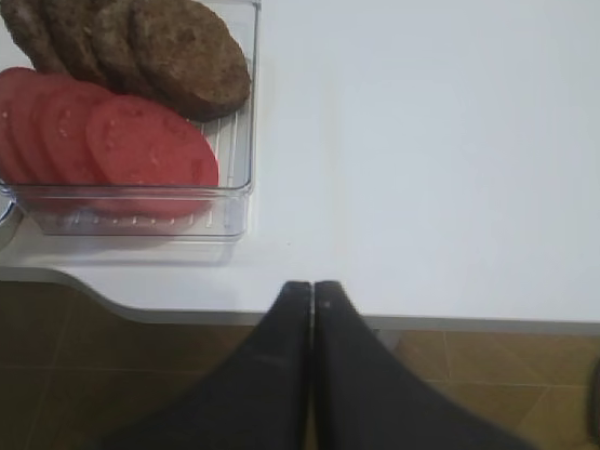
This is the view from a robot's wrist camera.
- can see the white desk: True
